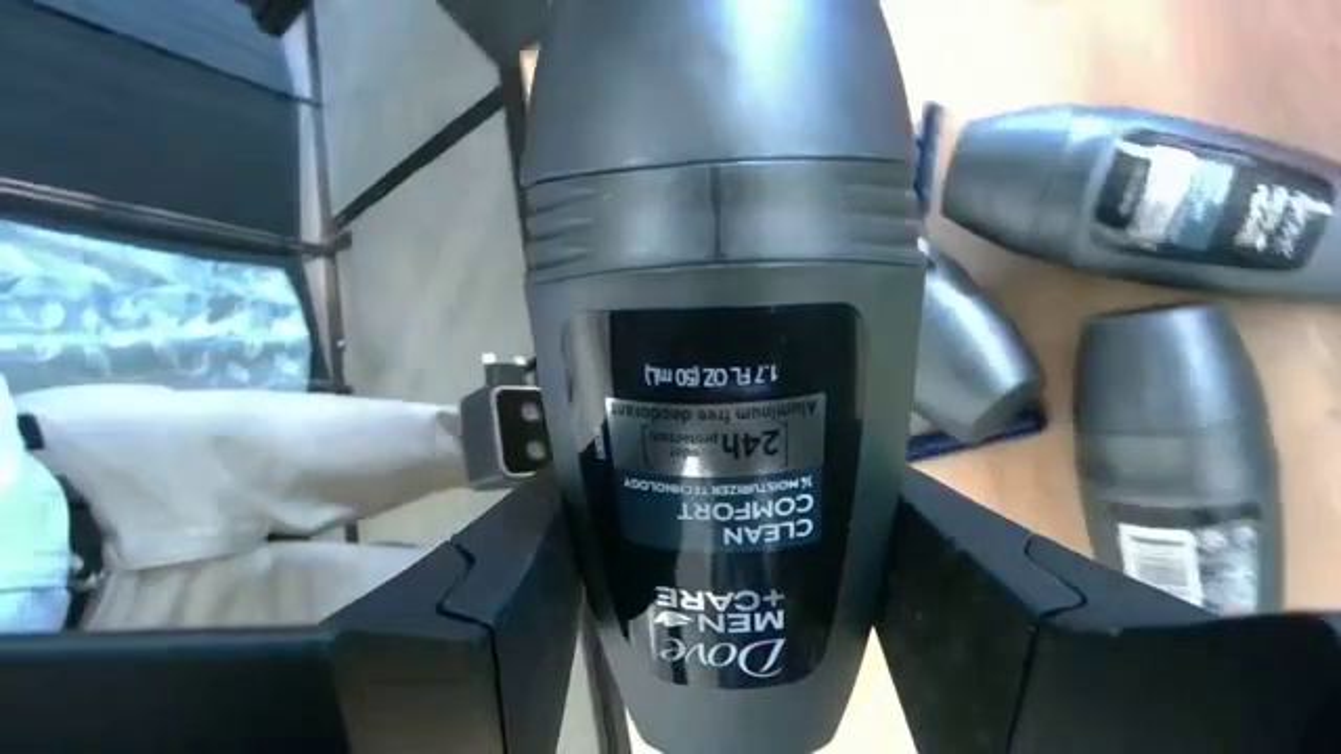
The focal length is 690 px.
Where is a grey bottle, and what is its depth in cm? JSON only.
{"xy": [723, 260], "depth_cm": 6.9}
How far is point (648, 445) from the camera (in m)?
0.076
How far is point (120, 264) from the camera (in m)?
1.691
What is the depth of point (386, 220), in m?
1.982
